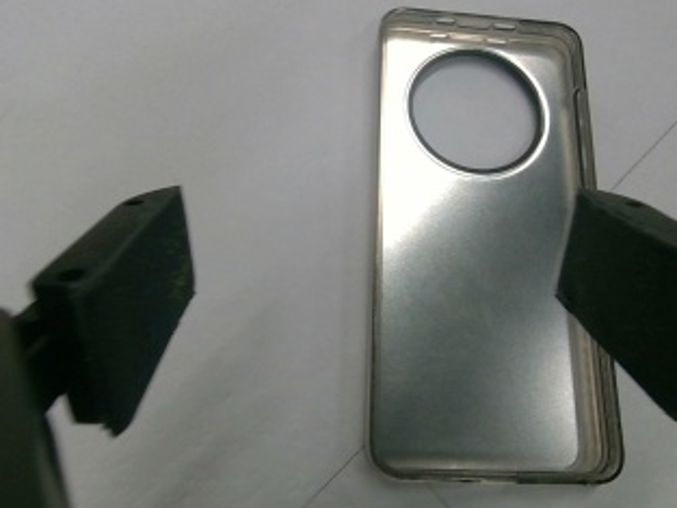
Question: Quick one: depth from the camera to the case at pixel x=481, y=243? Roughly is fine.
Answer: The depth of the case at pixel x=481, y=243 is 166 millimeters.

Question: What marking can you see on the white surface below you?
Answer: Thin dark lines

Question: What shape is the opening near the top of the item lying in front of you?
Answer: The opening is round.

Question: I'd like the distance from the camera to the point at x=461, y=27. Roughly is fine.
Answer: From the lens, the point at x=461, y=27 is about 192 millimeters away.

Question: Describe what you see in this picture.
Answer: A grey, shiny phone case with a large camera cutout lies on a white surface, with black gripper fingers on either side of the view.

